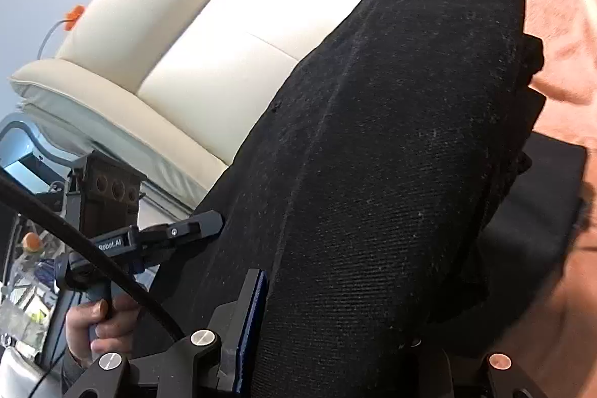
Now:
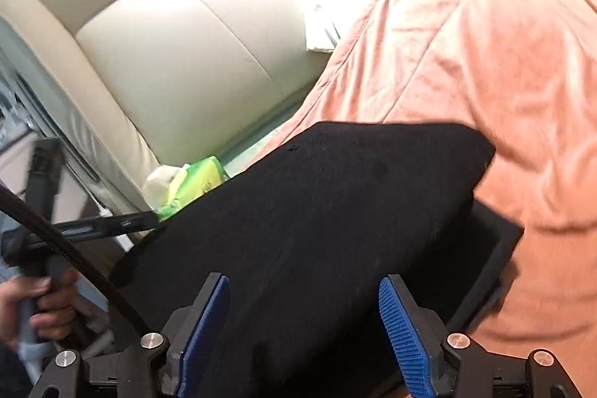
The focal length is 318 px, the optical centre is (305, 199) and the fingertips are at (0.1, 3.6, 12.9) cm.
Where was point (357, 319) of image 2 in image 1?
[436, 268]
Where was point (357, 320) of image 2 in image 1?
[437, 269]
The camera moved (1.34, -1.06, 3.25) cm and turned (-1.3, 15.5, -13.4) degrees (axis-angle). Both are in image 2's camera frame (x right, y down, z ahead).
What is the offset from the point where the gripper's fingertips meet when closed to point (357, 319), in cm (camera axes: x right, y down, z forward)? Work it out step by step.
In image 1: (436, 268)
Lens distortion: small
Without the rotation = (436, 268) rotated by (1.3, -15.5, 13.4) degrees = (327, 273)
Shift in y = 273 − 319 = -46 px
Pixels from centre = 273 − 199 = 74 px
Depth = (focal length × move down − pixels from centre × move ahead) / shift = (318 × (-1.06) − 74 × 3.25) / (-46) = (-337.08 − 240.5) / (-46) = -577.58 / (-46) = 12.6 cm
Right of the camera ≈ 2.2 cm
Down from the camera ≈ 5.0 cm
From the fingertips = (right, down, depth) − fingertips = (2.2, 5.0, 12.6) − (0.1, 3.6, 12.9) = (2.1, 1.4, -0.3) cm
Would closing now pinch that exact spot? maybe
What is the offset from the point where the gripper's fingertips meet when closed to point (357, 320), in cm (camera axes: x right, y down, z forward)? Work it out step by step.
In image 1: (437, 269)
Lens distortion: too large to triangulate
Depth ≈ 12.3 cm
Right of the camera ≈ 2.2 cm
Down from the camera ≈ 5.0 cm
From the fingertips = (right, down, depth) − fingertips = (2.2, 5.0, 12.3) − (0.1, 3.6, 12.9) = (2.1, 1.4, -0.6) cm
Would closing now pinch that exact spot? maybe
